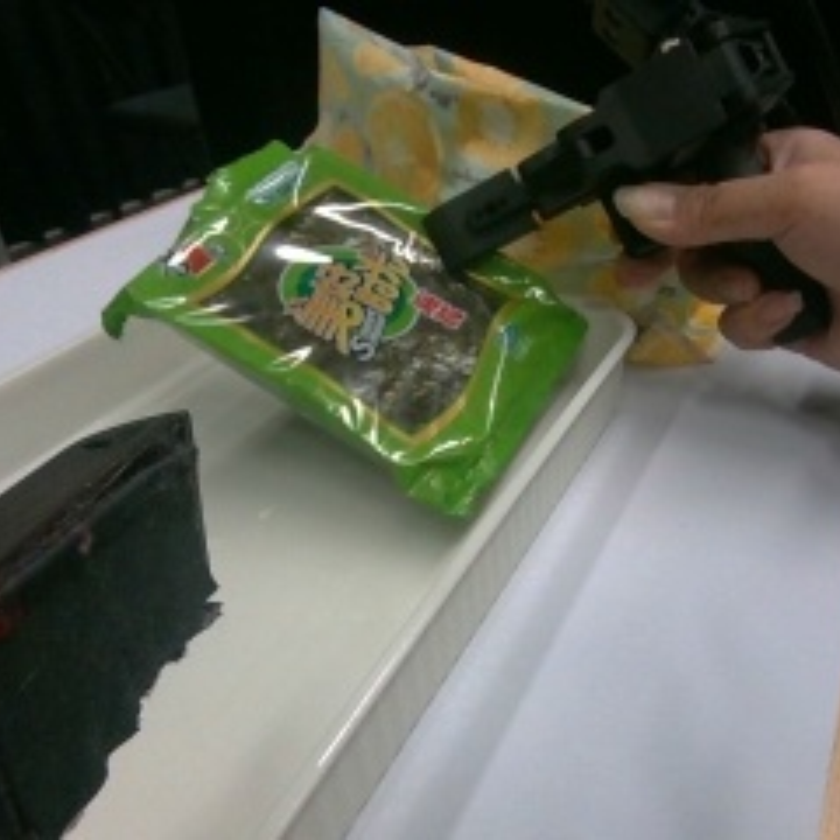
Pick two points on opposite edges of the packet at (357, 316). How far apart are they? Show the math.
Real size ≈ 14.3 cm
Edges: (186, 224), (540, 416)
Size in the image = √((540 - 186)² + (416 - 224)²) = 403 px
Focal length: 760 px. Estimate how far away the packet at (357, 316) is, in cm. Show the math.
Depth = focal length × real size / size in the image = 760 × 14.3 / 403 = 27.0 cm
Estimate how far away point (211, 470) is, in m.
0.295
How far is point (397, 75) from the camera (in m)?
0.332
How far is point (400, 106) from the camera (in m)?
0.334
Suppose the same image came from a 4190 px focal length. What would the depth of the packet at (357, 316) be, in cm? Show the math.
Depth = focal length × real size / size in the image = 4190 × 14.3 / 403 = 148.7 cm
